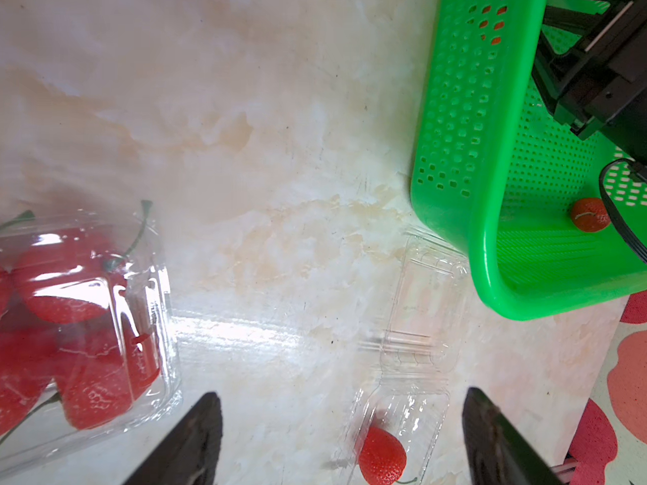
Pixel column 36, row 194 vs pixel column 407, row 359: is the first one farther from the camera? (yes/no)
no
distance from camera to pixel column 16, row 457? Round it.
roughly 0.18 m
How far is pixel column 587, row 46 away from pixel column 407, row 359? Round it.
roughly 0.26 m
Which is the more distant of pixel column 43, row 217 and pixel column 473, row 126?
pixel column 473, row 126
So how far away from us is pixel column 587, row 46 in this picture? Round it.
roughly 0.16 m
